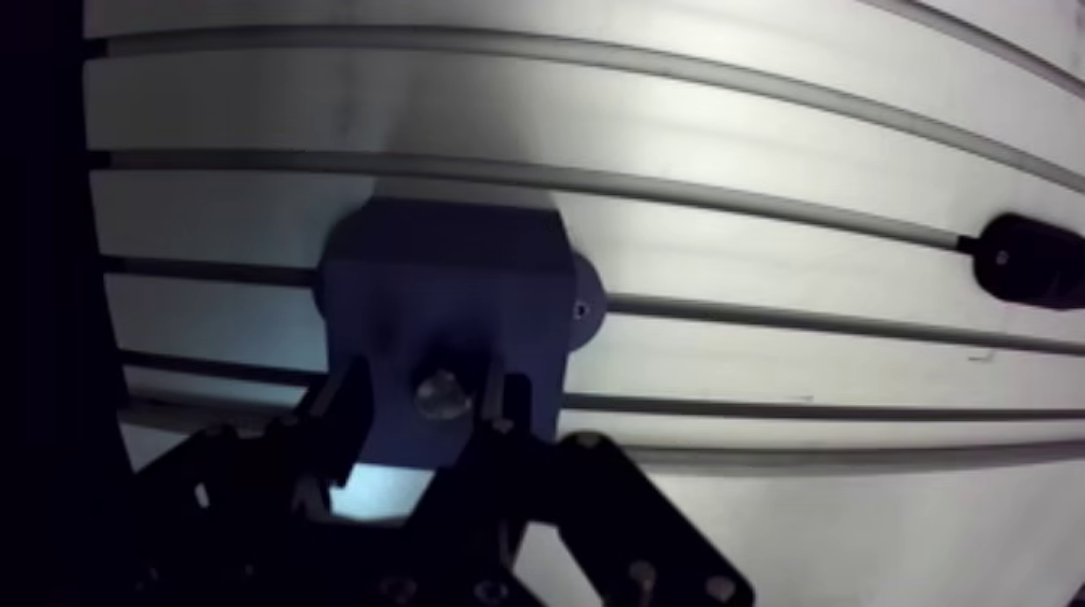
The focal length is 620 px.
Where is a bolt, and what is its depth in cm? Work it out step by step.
Location: (443, 399)
Endpoints: (420, 412), (461, 385)
Span in pixels = sqrt((461 - 420)^2 + (412 - 385)^2) = 49 px
Real span: about 1.5 cm
Distance = focal length * real span / span in pixels = 620 * 1.5 / 49 = 19.0 cm
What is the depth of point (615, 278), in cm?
25.3
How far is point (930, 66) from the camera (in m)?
0.214
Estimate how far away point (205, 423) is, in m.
0.268
